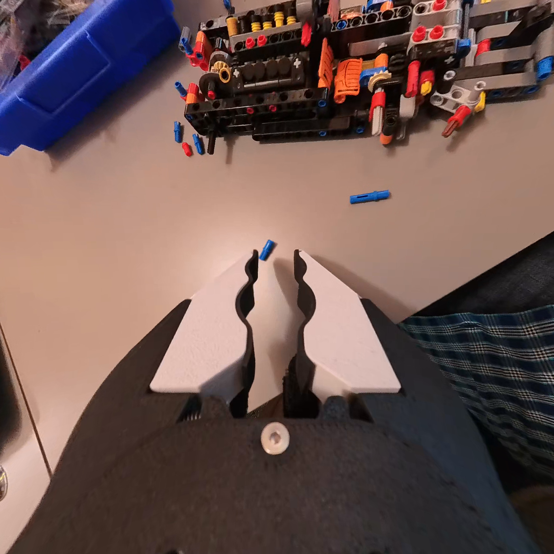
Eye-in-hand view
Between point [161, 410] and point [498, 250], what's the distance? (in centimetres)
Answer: Approx. 18.2 cm
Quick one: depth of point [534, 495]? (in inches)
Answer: Approx. 4.7 in
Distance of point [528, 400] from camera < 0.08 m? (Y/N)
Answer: N
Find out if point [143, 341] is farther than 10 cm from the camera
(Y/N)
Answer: N
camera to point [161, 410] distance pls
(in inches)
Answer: Approx. 2.3 in
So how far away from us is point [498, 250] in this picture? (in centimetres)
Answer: Approx. 13.5 cm
